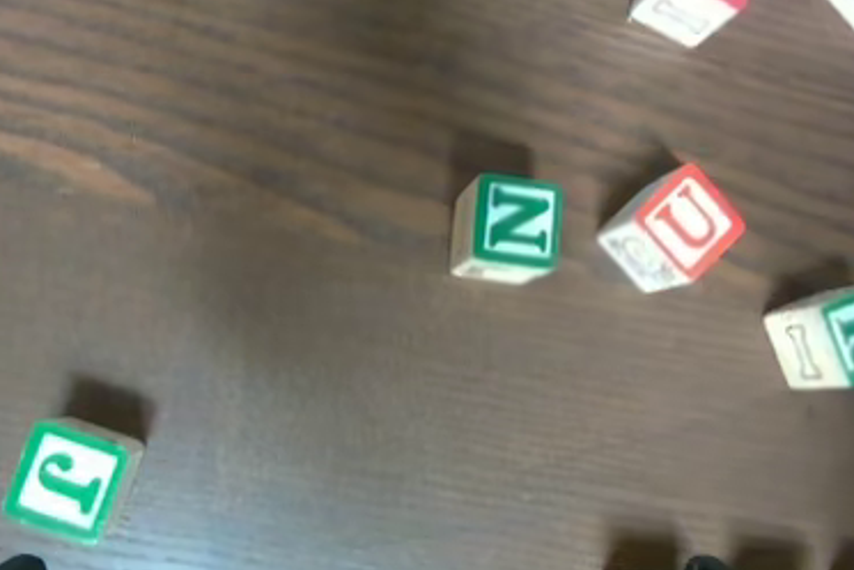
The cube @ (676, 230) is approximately 4 cm in width.
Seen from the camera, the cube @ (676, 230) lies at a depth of 25 cm.
